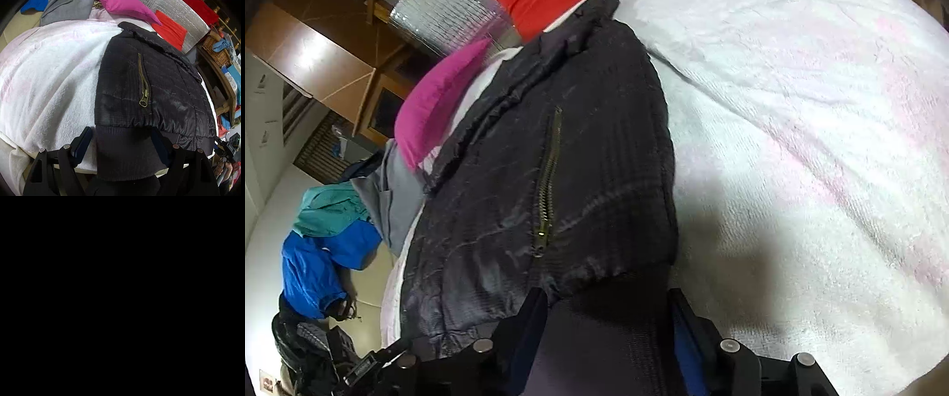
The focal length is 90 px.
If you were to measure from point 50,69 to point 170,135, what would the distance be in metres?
0.23

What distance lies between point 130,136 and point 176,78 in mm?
204

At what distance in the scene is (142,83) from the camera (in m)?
0.14

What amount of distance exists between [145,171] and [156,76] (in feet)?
0.54

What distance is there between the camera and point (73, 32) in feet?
0.61

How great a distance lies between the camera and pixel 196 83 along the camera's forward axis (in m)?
0.29

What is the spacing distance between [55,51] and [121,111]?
7.38 inches

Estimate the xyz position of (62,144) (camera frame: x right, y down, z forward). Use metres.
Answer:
(-0.074, 0.052, 0.092)

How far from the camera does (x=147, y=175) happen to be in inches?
3.63

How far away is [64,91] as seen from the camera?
11.4cm

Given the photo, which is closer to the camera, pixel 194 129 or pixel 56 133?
pixel 56 133

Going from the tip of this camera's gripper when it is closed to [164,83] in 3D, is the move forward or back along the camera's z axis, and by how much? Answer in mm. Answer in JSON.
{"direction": "forward", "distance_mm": 39}

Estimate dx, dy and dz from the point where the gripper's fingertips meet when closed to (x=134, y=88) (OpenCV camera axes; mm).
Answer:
(21, -57, 2)

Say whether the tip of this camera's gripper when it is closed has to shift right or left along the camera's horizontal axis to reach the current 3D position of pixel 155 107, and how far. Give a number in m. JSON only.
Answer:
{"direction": "right", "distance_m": 0.053}

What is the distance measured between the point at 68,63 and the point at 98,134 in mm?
131

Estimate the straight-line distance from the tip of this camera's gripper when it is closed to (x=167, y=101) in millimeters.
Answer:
93

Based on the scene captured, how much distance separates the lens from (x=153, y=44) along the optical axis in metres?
0.23

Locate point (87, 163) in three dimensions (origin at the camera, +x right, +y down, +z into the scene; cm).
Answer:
(-4.2, 7.7, 9.5)

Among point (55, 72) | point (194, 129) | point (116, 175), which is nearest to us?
point (116, 175)

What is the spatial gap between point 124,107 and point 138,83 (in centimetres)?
4.7

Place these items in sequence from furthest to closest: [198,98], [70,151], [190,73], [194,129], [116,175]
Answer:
[190,73]
[198,98]
[194,129]
[116,175]
[70,151]

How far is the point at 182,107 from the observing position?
0.16m

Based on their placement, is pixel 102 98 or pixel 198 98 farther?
pixel 198 98

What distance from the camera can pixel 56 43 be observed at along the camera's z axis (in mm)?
147

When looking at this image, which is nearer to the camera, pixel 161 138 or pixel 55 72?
pixel 161 138

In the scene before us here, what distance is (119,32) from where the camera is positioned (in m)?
0.26

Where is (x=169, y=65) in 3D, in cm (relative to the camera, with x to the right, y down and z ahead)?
(15.1, -11.6, 23.6)
